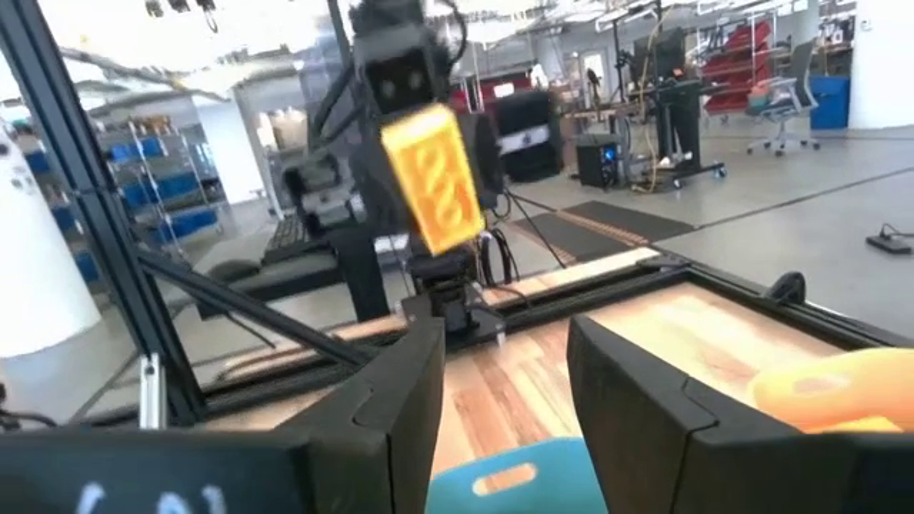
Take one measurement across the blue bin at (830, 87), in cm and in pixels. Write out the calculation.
Actual span ≈ 53.4 cm
Edges: (830, 77), (830, 129)
Apparent span = 129 - 77 = 52 px
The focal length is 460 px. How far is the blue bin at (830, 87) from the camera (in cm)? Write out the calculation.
Distance from the camera = focal length × actual span / apparent span = 460 × 53.4 / 52 = 472.4 cm
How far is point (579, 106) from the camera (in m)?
4.731
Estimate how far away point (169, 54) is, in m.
4.217
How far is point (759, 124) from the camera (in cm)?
512.0
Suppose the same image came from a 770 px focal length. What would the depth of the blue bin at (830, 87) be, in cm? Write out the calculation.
Distance from the camera = focal length × actual span / apparent span = 770 × 53.4 / 52 = 790.7 cm
